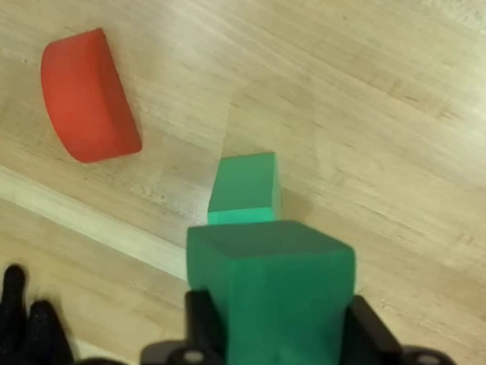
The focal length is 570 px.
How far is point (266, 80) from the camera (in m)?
0.347
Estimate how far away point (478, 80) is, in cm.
32.6
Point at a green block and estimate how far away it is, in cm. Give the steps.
Pixel: (246, 185)
Edge pixels: (213, 190), (279, 187)
Size in pixels = sqrt((279 - 213)^2 + (190 - 187)^2) = 66 px
Actual size ≈ 3.9 cm
Depth = focal length * actual size / size in pixels = 570 * 3.9 / 66 = 33.7 cm
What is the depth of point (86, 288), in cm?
46.9
